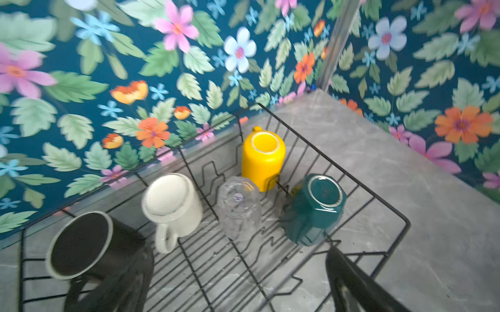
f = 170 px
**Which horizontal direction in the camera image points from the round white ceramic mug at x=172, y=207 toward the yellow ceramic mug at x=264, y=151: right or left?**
right

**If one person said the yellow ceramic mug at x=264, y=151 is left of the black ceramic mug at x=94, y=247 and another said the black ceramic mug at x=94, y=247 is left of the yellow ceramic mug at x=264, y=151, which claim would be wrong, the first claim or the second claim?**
the first claim

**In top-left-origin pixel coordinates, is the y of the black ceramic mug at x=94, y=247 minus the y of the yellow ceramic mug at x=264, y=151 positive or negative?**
positive

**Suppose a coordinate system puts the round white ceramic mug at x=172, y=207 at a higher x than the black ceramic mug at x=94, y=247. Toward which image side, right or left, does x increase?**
right

